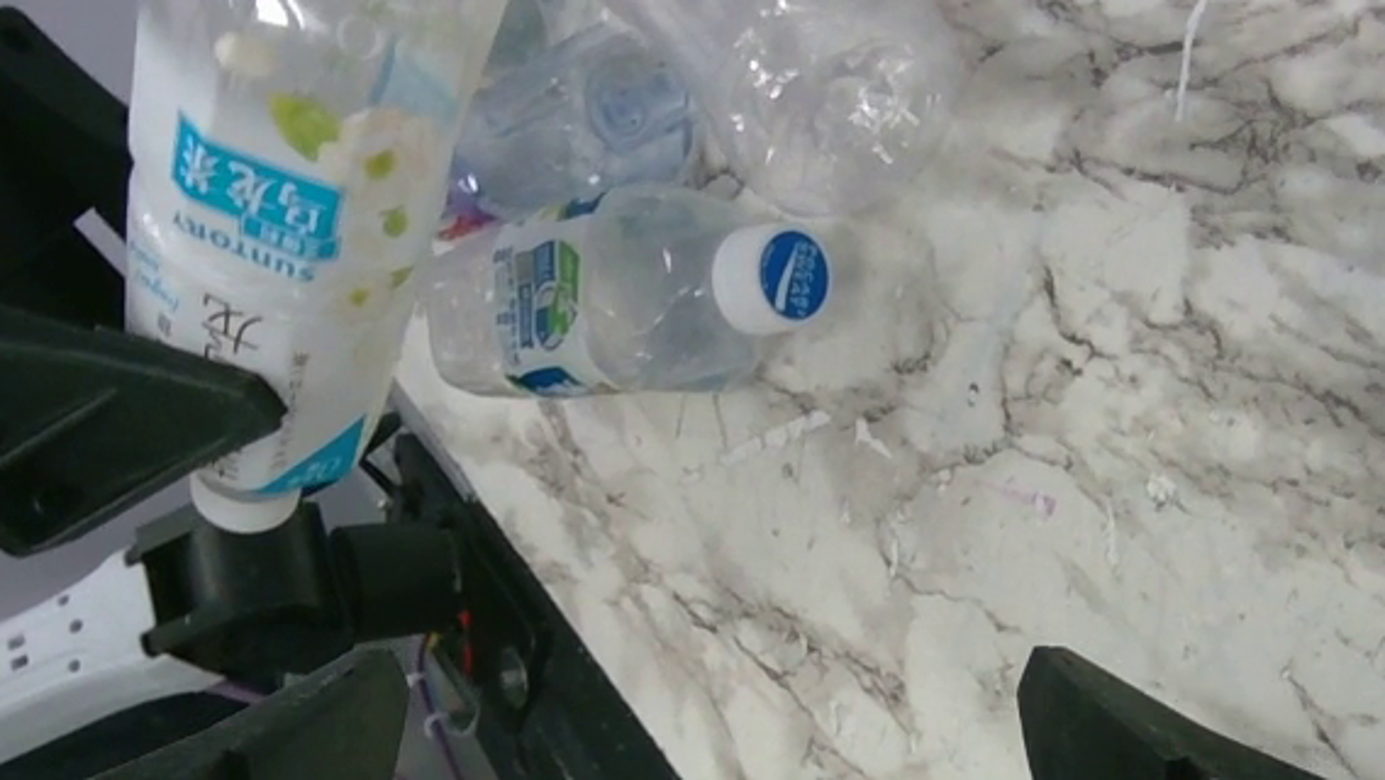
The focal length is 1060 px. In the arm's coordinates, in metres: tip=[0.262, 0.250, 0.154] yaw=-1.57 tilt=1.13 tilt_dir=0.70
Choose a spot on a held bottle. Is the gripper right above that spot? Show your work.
Held bottle: pixel (286, 162)
Going straight down, the gripper lands at: (1231, 570)
Offset right in the image ≈ -0.096 m
Offset up in the image ≈ 0.083 m
Image right, in the arm's axes = (cos(yaw), sin(yaw)) = (cos(-1.57), sin(-1.57)) = (0.001, -1.000)
Image up, in the arm's axes = (-sin(yaw), cos(yaw)) = (1.000, 0.001)
Move = offset right * image right + offset up * image up = -0.096 * (0.001, -1.000) + 0.083 * (1.000, 0.001) = (0.083, 0.096) m
Target = tip + move = (0.262, 0.250) + (0.083, 0.096) = (0.345, 0.346) m
Length of the move = sqrt(0.083^2 + 0.096^2) = 0.127 m
Lined up (within 0.02 m)? 0.127 >= 0.02, so no
